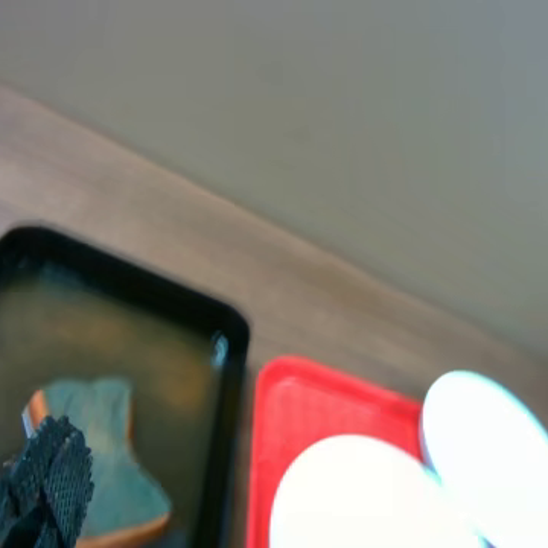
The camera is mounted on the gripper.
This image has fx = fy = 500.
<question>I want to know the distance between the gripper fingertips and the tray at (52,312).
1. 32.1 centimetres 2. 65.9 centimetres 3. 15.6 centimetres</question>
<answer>1. 32.1 centimetres</answer>
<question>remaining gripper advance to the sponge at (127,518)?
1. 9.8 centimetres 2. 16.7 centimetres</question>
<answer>1. 9.8 centimetres</answer>
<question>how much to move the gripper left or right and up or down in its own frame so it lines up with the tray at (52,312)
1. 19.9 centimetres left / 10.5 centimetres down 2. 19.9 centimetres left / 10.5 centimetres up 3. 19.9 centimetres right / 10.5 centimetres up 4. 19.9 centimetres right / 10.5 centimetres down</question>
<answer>1. 19.9 centimetres left / 10.5 centimetres down</answer>
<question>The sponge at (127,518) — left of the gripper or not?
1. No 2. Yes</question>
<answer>2. Yes</answer>
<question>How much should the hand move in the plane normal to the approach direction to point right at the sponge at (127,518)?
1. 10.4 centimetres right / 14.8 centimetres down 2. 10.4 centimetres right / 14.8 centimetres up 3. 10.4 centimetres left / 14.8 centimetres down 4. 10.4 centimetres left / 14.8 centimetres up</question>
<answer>3. 10.4 centimetres left / 14.8 centimetres down</answer>
